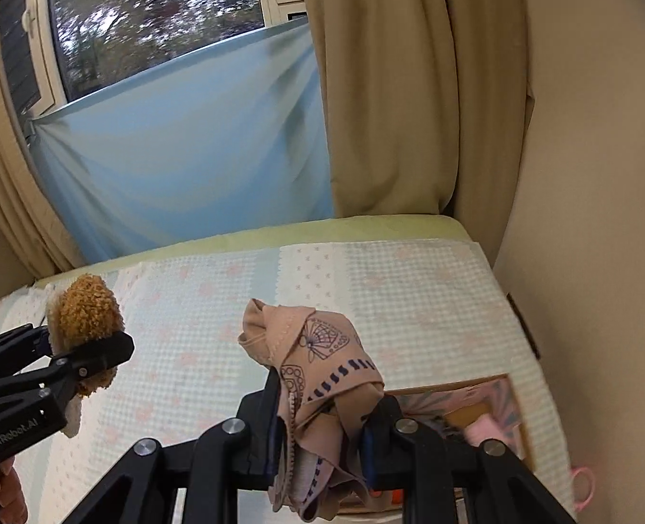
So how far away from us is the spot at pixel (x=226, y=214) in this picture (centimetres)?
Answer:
~102.4 centimetres
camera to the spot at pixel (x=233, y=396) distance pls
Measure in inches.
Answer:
~18.6 inches
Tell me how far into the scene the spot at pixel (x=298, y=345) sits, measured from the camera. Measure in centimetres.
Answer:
~10.5 centimetres
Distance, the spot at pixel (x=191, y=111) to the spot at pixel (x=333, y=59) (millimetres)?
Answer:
~474 millimetres
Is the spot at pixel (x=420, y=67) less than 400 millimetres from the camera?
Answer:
nope
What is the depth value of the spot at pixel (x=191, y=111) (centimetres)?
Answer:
~78.7 centimetres
